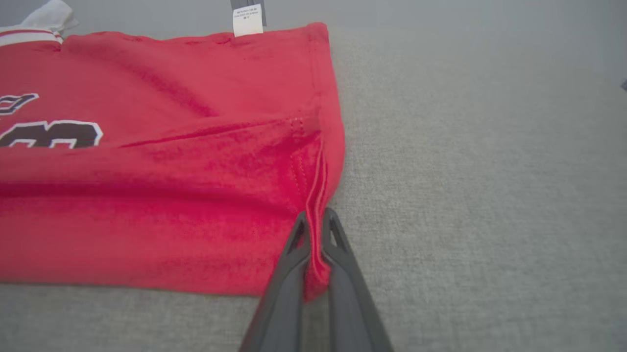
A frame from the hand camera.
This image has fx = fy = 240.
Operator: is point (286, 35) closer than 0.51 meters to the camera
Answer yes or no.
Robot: yes
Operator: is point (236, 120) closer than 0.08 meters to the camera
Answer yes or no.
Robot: no
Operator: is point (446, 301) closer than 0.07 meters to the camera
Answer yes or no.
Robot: no
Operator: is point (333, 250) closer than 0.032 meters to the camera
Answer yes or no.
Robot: no
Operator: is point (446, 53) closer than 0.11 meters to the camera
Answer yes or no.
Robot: no
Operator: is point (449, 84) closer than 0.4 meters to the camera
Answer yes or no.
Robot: yes
